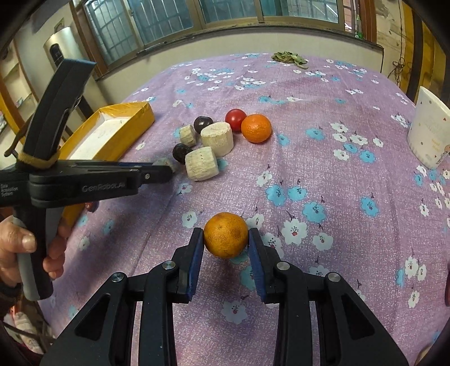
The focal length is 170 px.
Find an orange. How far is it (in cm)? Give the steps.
Location: (225, 233)
Edges: (226, 212), (226, 258)
Apparent span = 258 - 212 = 46 px
Actual span ≈ 3.1 cm
Depth = focal length · actual span / apparent span = 170 · 3.1 / 46 = 11.5 cm
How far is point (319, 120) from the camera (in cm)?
20.5
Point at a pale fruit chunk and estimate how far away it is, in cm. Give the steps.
Location: (218, 135)
Edges: (203, 144), (232, 135)
Apparent span = √((232 - 203)² + (144 - 135)²) = 30 px
Actual span ≈ 3.4 cm
Depth = focal length · actual span / apparent span = 170 · 3.4 / 30 = 19.3 cm
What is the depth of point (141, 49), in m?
1.102
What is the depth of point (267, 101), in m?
0.253
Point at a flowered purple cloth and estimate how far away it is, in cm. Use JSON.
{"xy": [336, 191], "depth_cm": 14.2}
